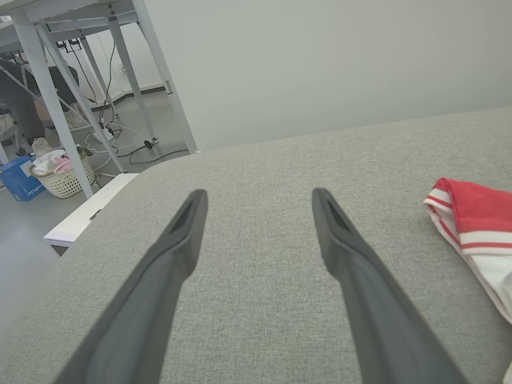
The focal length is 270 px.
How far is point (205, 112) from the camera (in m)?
0.73
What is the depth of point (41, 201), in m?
1.43
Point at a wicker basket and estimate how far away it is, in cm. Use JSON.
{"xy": [62, 184], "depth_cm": 129.4}
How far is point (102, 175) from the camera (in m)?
1.46
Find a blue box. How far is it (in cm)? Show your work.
Pixel: (23, 184)
Opposite edges: (10, 161), (31, 199)
Apparent span = sqrt((31 - 10)**2 + (199 - 161)**2) = 43 px
True span ~ 22.5 cm
Depth = focal length * true span / apparent span = 270 * 22.5 / 43 = 141.3 cm
